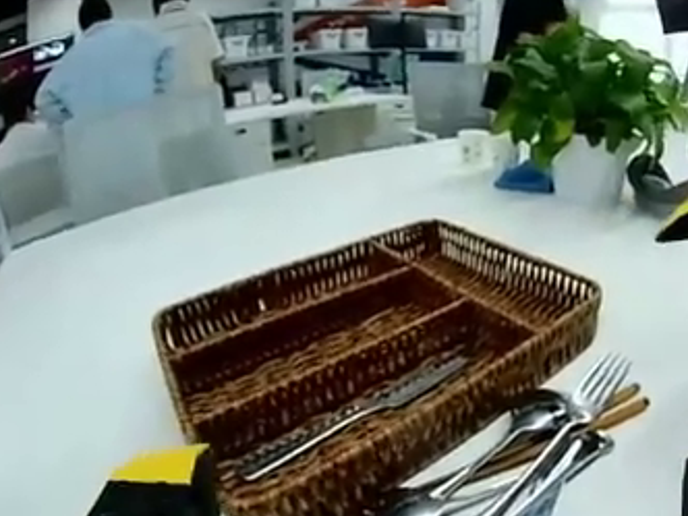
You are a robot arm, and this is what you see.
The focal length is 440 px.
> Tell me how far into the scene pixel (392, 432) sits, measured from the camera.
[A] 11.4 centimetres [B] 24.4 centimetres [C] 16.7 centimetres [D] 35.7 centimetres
B
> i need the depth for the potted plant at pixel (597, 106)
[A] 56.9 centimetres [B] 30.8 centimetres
A
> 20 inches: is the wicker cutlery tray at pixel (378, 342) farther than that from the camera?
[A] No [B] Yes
A
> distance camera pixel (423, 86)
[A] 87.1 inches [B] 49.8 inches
A
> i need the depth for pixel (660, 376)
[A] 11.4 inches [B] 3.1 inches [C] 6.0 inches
A
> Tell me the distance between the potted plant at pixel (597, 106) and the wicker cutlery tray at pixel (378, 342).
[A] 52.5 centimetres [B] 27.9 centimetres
A
